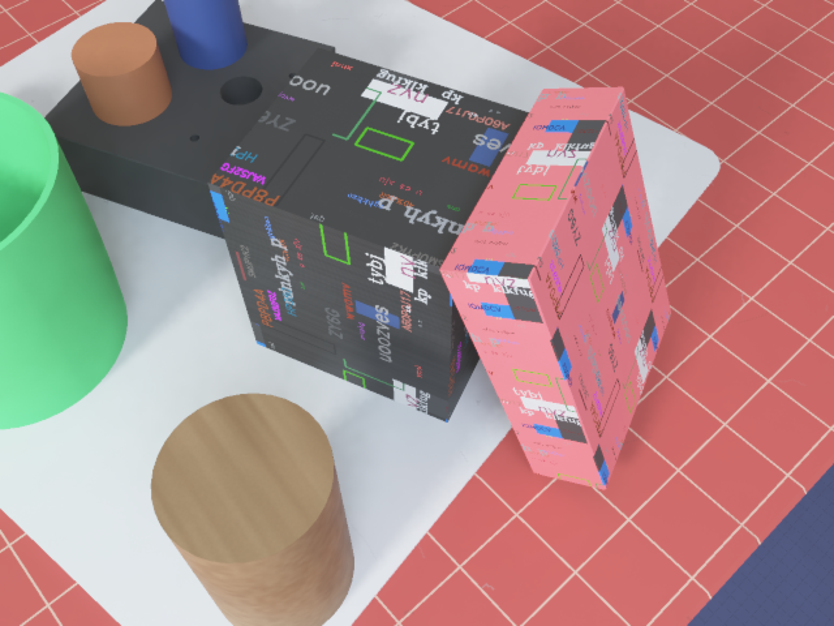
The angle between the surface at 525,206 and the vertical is 69 deg.
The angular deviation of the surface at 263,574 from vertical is 0 deg.
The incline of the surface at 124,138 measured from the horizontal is 0 deg.
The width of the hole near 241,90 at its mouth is 2 centimeters.
